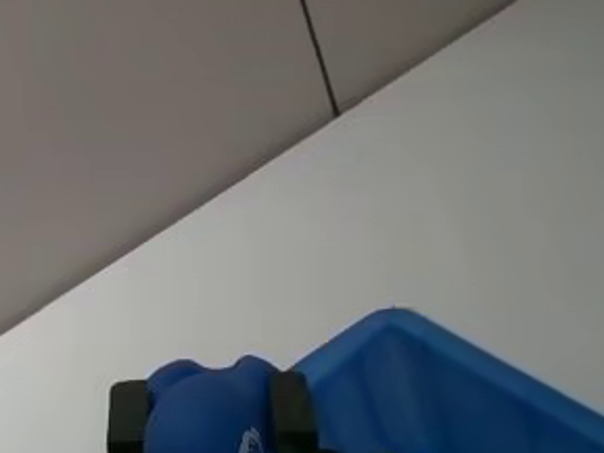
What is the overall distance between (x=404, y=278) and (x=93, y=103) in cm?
21.8

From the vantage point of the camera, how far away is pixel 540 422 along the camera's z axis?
0.292 m

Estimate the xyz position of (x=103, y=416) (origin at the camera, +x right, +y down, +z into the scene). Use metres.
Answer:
(-0.104, 0.099, 0.432)

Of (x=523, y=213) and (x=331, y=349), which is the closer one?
(x=331, y=349)

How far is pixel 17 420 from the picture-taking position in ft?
1.458

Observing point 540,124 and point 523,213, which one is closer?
point 523,213

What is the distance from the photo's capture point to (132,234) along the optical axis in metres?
0.559

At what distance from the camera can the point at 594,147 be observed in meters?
0.520

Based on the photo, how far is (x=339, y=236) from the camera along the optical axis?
0.510m

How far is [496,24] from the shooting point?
0.692 metres

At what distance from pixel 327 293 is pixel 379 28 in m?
0.260

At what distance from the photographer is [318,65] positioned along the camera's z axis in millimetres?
615

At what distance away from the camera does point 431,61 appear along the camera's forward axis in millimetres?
668

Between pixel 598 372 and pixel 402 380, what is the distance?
9.7 cm

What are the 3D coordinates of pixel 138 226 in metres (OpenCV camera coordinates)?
(-0.112, 0.000, 0.560)

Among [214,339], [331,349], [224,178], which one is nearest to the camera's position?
[331,349]

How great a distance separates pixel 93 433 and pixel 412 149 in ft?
0.921

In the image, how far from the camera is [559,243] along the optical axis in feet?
1.506

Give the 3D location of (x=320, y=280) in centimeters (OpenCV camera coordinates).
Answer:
(0.9, 3.0, 48.1)

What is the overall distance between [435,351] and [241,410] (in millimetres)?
167

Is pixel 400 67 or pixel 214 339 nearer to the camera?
pixel 214 339

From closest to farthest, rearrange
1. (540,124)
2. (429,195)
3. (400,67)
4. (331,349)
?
(331,349)
(429,195)
(540,124)
(400,67)

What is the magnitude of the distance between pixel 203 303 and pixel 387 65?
0.895 ft
